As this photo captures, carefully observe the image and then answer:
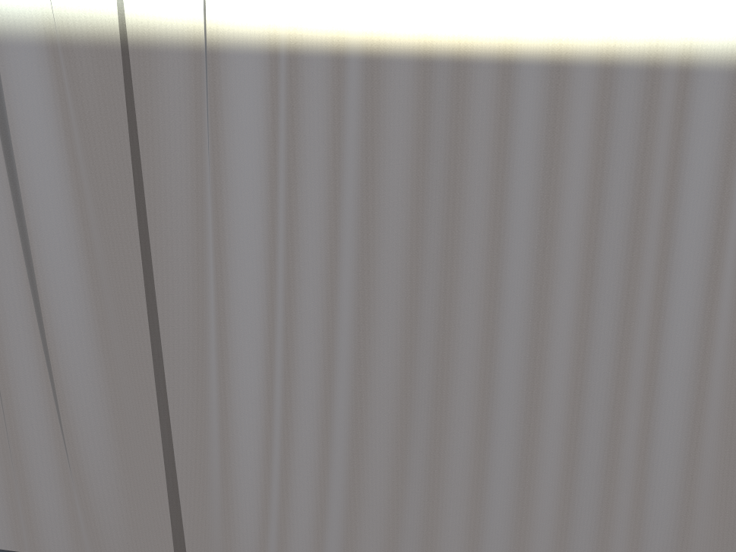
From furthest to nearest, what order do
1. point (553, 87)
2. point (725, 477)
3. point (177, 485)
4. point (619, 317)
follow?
point (177, 485)
point (725, 477)
point (619, 317)
point (553, 87)

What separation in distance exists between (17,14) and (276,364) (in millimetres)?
685

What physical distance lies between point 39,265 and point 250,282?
36 cm

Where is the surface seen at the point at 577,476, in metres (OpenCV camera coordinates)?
(0.37, 0.35, 1.14)

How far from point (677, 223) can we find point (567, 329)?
24 centimetres

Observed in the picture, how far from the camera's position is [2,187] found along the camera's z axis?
4.03ft

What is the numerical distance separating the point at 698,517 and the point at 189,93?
42.7 inches

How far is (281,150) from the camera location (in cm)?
108

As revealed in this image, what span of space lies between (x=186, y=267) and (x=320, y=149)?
32 cm

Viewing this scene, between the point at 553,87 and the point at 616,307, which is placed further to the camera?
the point at 616,307

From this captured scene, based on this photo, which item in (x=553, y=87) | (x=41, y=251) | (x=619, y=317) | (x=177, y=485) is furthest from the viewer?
(x=177, y=485)

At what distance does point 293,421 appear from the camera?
1.20 meters

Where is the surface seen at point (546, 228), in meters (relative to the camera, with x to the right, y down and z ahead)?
(0.26, -0.07, 0.96)

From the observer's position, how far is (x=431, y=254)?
1.06m

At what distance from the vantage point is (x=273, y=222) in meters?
1.14

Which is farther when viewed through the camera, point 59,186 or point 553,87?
point 59,186

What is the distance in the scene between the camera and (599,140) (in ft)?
3.21

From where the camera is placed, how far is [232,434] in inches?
47.7

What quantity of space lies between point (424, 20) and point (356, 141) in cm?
21

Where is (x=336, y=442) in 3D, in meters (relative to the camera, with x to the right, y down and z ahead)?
(-0.05, 0.30, 1.22)

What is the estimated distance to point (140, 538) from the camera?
1381mm

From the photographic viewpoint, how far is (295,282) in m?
1.12

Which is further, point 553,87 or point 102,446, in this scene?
point 102,446
